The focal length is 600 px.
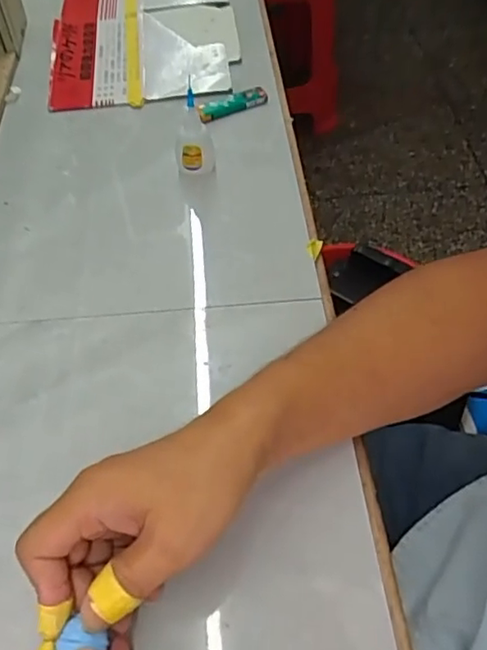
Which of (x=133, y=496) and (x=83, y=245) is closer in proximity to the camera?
(x=133, y=496)

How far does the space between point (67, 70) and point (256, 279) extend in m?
0.376

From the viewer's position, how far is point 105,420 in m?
0.427

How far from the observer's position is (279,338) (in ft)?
1.526

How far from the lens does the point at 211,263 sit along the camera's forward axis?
19.49 inches

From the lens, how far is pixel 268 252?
1.692ft

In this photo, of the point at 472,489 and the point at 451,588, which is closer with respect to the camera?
the point at 451,588

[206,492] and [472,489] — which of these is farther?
[472,489]

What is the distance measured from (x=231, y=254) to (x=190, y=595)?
263 millimetres

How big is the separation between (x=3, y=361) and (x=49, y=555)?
0.195 m

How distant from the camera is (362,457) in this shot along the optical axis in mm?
413

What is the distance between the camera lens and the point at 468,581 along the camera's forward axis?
19.63 inches

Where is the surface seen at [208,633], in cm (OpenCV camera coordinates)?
(-2.0, 17.3, 35.1)

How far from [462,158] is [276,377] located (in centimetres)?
146.4

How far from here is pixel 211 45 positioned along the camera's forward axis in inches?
26.30

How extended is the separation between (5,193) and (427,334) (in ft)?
1.348

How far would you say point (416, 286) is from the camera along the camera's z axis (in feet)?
1.363

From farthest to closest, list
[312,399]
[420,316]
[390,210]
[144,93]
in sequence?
[390,210], [144,93], [420,316], [312,399]

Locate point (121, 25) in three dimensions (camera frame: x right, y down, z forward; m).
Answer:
(-0.151, -0.371, 0.703)

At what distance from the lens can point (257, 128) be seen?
1.980 ft

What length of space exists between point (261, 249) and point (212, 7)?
40.1 centimetres

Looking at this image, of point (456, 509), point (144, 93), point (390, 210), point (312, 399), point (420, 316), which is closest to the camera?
point (312, 399)

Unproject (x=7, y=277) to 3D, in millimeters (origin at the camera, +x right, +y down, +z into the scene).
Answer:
(-202, -40, 498)
